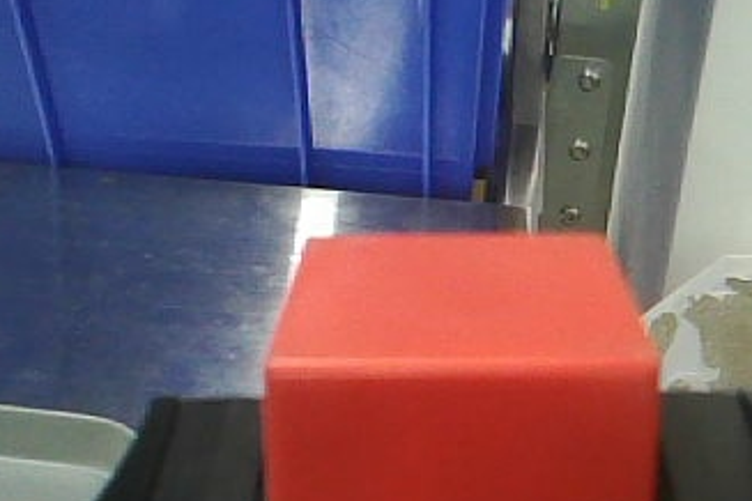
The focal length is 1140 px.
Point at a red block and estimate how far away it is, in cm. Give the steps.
Pixel: (461, 410)
Edges: (265, 466), (656, 466)
Span in pixels = 656 - 265 = 391 px
True span ≈ 3.4 cm
Depth = focal length × true span / span in pixels = 1140 × 3.4 / 391 = 9.9 cm
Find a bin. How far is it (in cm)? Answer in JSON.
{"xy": [297, 28], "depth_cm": 54.4}
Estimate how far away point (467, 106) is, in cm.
57.0
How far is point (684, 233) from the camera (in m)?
0.837
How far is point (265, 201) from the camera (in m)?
0.569
